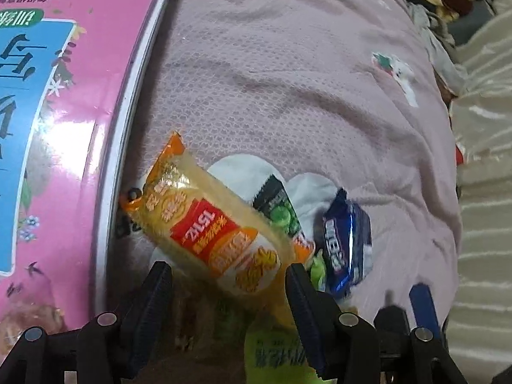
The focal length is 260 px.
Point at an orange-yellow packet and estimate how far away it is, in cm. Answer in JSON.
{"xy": [218, 240], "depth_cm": 12.5}
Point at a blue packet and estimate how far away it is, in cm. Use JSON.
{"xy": [346, 248], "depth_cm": 15.2}
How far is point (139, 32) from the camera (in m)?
0.144
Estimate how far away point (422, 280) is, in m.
0.239
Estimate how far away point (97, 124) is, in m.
0.133
